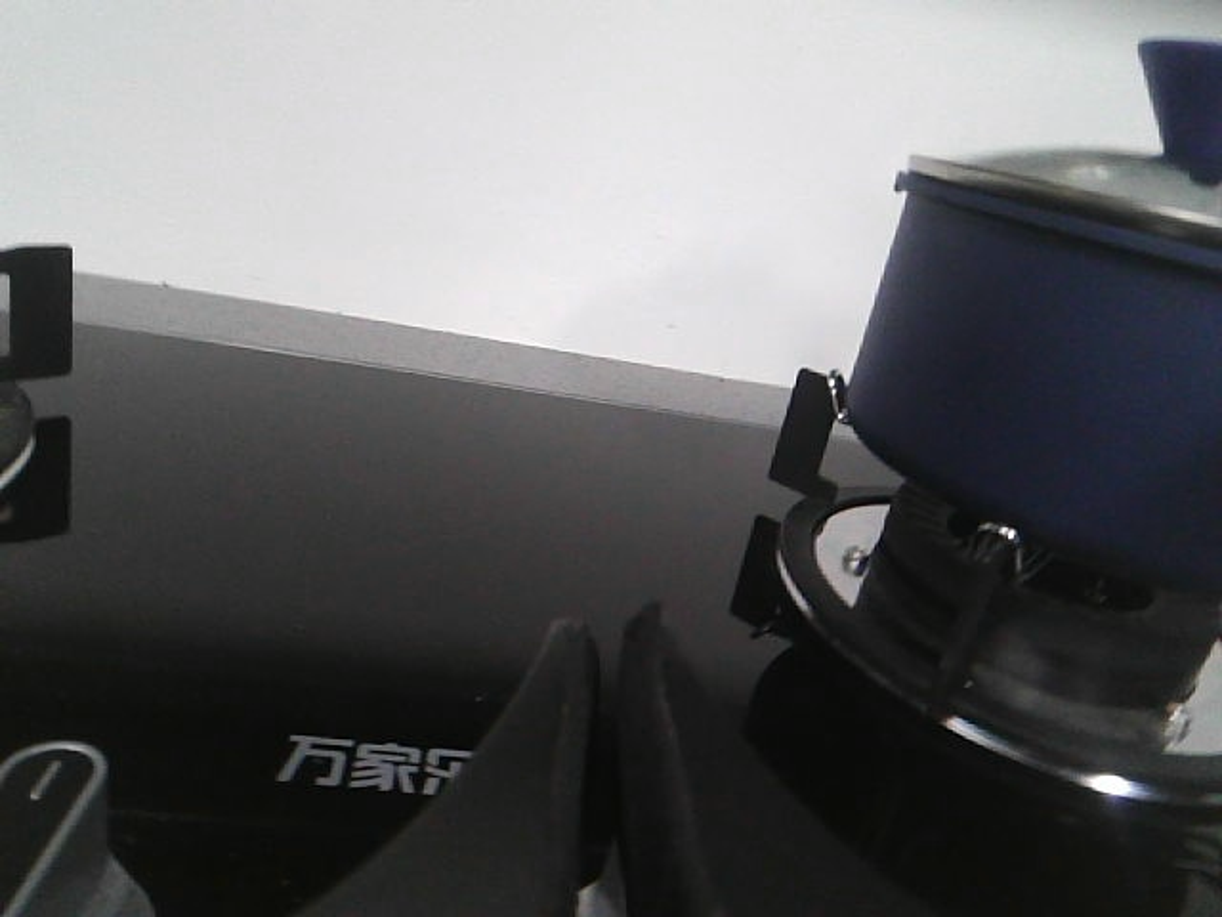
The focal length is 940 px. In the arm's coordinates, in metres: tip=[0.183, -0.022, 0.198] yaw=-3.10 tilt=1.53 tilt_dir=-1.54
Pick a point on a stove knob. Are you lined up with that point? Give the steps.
Stove knob: at (58, 805)
Where the gripper would land if it went straight down: below the picture
Offset right in the picture ≈ -0.073 m
Offset up in the picture ≈ 0.013 m
Picture right, in the arm's axes = (cos(yaw), sin(yaw)) = (cos(-3.10), sin(-3.10)) = (-0.999, -0.042)
Picture up, in the arm's axes = (-sin(yaw), cos(yaw)) = (0.042, -0.999)
Move = offset right × picture right + offset up × picture up = -0.073 × (-0.999, -0.042) + 0.013 × (0.042, -0.999) = (0.073, -0.010) m
New position = tip + move = (0.183, -0.022) + (0.073, -0.010) = (0.256, -0.032) m
Distance to move = √(0.073² + (-0.010)²) = 0.074 m
Lined up (within 0.02 m)? 0.074 ≥ 0.02, so no
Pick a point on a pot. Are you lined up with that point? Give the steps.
Pot: at (1041, 383)
Where the gripper would land if it went straight down: below the picture
Offset right in the picture ≈ 0.113 m
Offset up in the picture ≈ 0.133 m
Picture right, in the arm's axes = (cos(yaw), sin(yaw)) = (cos(-3.10), sin(-3.10)) = (-0.999, -0.042)
Picture up, in the arm's axes = (-sin(yaw), cos(yaw)) = (0.042, -0.999)
Move = offset right × picture right + offset up × picture up = 0.113 × (-0.999, -0.042) + 0.133 × (0.042, -0.999) = (-0.107, -0.138) m
New position = tip + move = (0.183, -0.022) + (-0.107, -0.138) = (0.076, -0.160) m
Distance to move = √((-0.107)² + (-0.138)²) = 0.175 m
Lined up (within 0.02 m)? 0.175 ≥ 0.02, so no
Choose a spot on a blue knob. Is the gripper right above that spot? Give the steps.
Blue knob: at (1184, 86)
Where the gripper would land if it went straight down: below the picture
Offset right in the picture ≈ 0.149 m
Offset up in the picture ≈ 0.187 m
Picture right, in the arm's axes = (cos(yaw), sin(yaw)) = (cos(-3.10), sin(-3.10)) = (-0.999, -0.042)
Picture up, in the arm's axes = (-sin(yaw), cos(yaw)) = (0.042, -0.999)
Move = offset right × picture right + offset up × picture up = 0.149 × (-0.999, -0.042) + 0.187 × (0.042, -0.999) = (-0.141, -0.193) m
New position = tip + move = (0.183, -0.022) + (-0.141, -0.193) = (0.042, -0.215) m
Distance to move = √((-0.141)² + (-0.193)²) = 0.239 m
Lined up (within 0.02 m)? 0.239 ≥ 0.02, so no
